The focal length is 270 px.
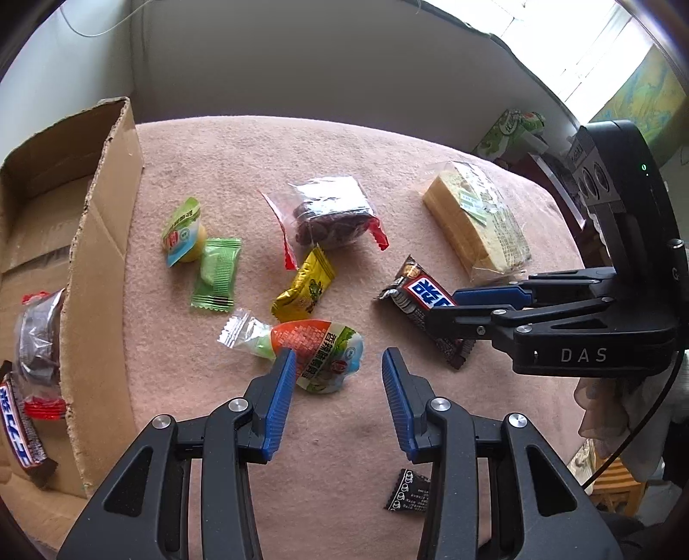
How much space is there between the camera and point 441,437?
6.2 centimetres

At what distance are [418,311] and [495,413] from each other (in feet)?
0.350

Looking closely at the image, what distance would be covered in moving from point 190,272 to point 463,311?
0.516ft

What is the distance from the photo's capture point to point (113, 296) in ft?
0.329

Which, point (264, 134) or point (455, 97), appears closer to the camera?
point (264, 134)

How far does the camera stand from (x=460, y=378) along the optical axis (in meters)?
0.162

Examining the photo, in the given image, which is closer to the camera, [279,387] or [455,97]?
[279,387]

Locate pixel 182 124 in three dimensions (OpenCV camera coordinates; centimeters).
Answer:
(-14.6, -15.1, 18.0)

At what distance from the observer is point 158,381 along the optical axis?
0.110 metres

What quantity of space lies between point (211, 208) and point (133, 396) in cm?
12.8

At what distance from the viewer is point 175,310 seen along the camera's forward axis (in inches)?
5.04

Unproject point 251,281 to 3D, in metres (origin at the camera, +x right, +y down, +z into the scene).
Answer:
(-0.051, -0.003, 0.149)

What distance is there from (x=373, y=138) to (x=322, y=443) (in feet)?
0.880

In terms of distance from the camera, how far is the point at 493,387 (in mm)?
166

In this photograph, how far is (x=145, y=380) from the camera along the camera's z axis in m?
0.107

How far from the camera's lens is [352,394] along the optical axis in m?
0.139

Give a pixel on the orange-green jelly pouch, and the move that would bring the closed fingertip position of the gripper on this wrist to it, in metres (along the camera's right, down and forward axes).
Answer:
(319, 353), offset (-0.009, -0.004, -0.011)

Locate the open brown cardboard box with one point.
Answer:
(103,241)

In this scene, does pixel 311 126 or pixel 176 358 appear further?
pixel 311 126
